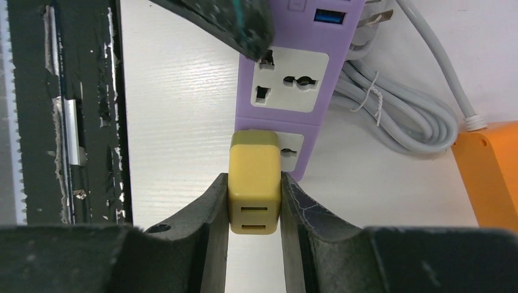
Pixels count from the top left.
1. Which of the yellow plug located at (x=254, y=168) or the purple power strip would a wiper moving upward from the image's bottom border reach sooner?
The yellow plug.
2. Reading the picture as a north-up map, is the yellow plug further south than the purple power strip?
Yes.
